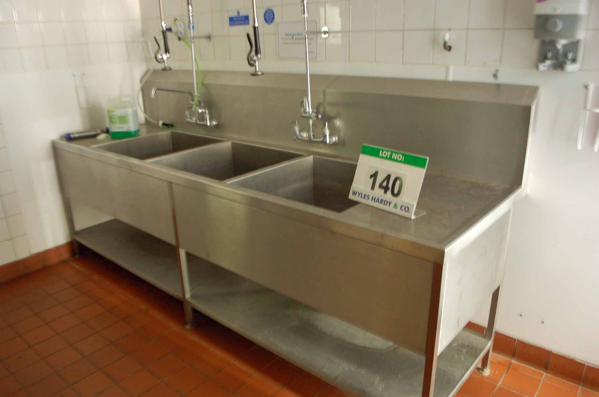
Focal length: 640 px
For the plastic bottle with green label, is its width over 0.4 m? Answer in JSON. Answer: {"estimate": false}
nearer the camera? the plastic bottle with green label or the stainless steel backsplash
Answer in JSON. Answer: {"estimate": "stainless steel backsplash"}
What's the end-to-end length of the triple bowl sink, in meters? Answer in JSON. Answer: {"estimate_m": 1.59}
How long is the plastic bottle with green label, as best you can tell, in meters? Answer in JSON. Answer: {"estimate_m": 0.29}
